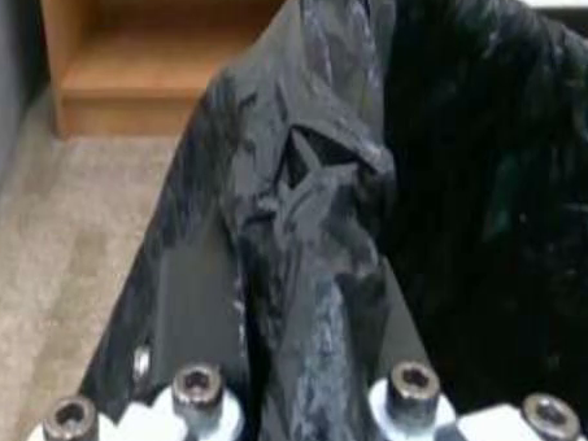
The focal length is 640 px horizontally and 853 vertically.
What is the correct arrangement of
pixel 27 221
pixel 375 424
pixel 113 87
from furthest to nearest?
pixel 113 87 → pixel 27 221 → pixel 375 424

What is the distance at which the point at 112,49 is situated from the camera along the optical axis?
3.417 ft

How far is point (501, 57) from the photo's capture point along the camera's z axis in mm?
190

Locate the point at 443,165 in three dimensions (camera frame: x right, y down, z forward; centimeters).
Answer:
(4.4, -1.2, 20.1)

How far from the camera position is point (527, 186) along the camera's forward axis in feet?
0.679

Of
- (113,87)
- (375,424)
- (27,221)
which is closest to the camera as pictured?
(375,424)

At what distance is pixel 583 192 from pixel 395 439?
13.6cm

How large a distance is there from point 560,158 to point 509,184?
0.015 meters

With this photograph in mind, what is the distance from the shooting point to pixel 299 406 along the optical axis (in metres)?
0.089

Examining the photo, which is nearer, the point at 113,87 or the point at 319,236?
the point at 319,236

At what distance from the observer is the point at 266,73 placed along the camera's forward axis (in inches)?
5.23

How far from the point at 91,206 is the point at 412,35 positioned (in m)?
0.752

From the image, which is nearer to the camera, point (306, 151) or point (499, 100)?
point (306, 151)

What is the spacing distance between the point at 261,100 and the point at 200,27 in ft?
3.377

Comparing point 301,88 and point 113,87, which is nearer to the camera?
point 301,88

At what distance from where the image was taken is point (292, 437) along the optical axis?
0.087 m

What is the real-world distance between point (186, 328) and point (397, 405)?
34 millimetres

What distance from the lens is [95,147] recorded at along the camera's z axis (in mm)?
962

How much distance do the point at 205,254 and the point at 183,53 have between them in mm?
962

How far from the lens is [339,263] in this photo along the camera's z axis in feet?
0.338

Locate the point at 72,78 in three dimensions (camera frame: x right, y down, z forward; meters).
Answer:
(-0.353, -0.170, 0.970)

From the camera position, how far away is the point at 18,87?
963mm

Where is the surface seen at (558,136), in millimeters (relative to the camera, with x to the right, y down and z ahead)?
(77, -19, 201)
